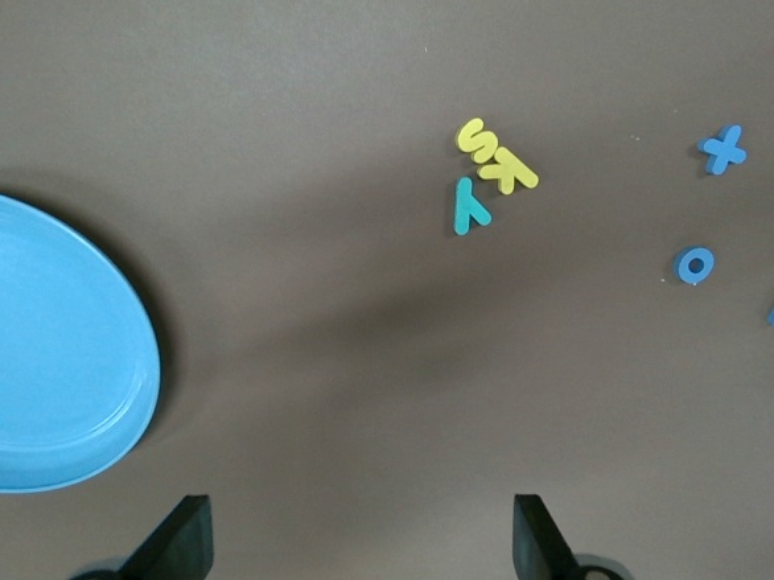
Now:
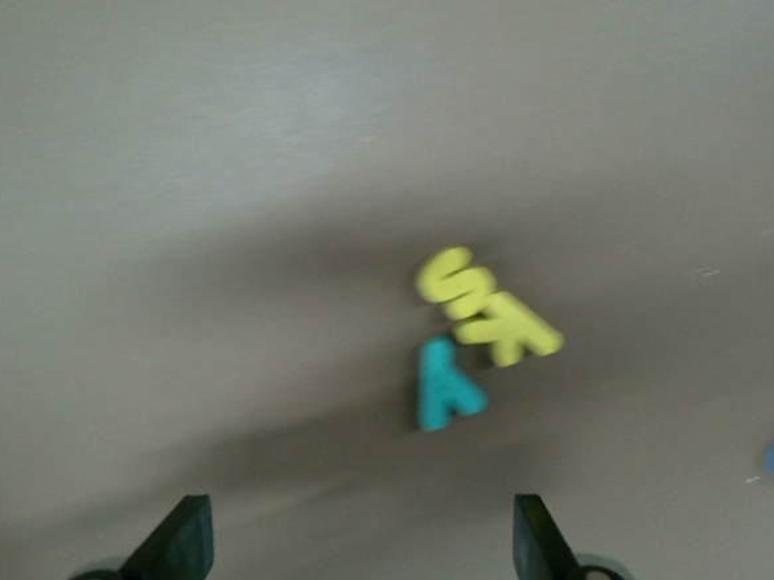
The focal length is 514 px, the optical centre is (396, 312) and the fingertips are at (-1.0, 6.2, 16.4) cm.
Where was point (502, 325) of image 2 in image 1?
[503, 168]
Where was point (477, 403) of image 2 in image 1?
[488, 217]
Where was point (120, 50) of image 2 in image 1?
out of view
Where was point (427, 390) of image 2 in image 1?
[459, 208]
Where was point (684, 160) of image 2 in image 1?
[620, 63]
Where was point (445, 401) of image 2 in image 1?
[469, 214]
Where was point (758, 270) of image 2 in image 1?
[668, 137]
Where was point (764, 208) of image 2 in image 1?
[672, 95]
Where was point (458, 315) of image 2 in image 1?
[479, 160]
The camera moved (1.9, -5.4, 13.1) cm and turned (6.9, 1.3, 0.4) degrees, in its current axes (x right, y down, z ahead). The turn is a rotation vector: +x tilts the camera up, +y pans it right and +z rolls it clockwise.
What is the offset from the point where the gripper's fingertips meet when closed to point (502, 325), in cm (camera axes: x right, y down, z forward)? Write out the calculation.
In image 1: (503, 168)
Lens distortion: small
Without the rotation = (503, 168) rotated by (-6.9, -1.3, -0.4) degrees = (488, 233)
Disparity in y = 233 - 325 = -92 px
Pixels from centre = 233 - 312 = -79 px
Depth = (focal length * move down - pixels from centre * move ahead) / disparity = (514 * (-5.4) - (-79) * 13.1) / (-92) = (-2775.6 - (-1034.9)) / (-92) = -1740.7 / (-92) = 18.9 cm
Right of the camera = (x - centre x) * depth / focal length = (502 - 396) * 18.9 / 514 = 3.9 cm
Down from the camera = (y - centre y) * depth / focal length = (325 - 312) * 18.9 / 514 = 0.5 cm
Offset = (right, down, depth) - fingertips = (3.9, 0.5, 18.9) - (-1.0, 6.2, 16.4) = (4.9, -5.7, 2.5) cm
Would the fingertips close on that exact spot? no
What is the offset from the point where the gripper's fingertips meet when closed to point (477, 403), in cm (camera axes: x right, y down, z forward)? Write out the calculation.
In image 1: (488, 217)
Lens distortion: small
Without the rotation = (488, 217) rotated by (-6.9, -1.3, -0.4) degrees = (474, 280)
Disparity in y = 280 - 403 = -123 px
Pixels from centre = 280 - 312 = -32 px
Depth = (focal length * move down - pixels from centre * move ahead) / disparity = (514 * (-5.4) - (-32) * 13.1) / (-123) = (-2775.6 - (-419.2)) / (-123) = -2356.4 / (-123) = 19.2 cm
Right of the camera = (x - centre x) * depth / focal length = (477 - 396) * 19.2 / 514 = 3.0 cm
Down from the camera = (y - centre y) * depth / focal length = (403 - 312) * 19.2 / 514 = 3.4 cm
Offset = (right, down, depth) - fingertips = (3.0, 3.4, 19.2) - (-1.0, 6.2, 16.4) = (4.0, -2.8, 2.8) cm
Would the fingertips close on that exact spot? no
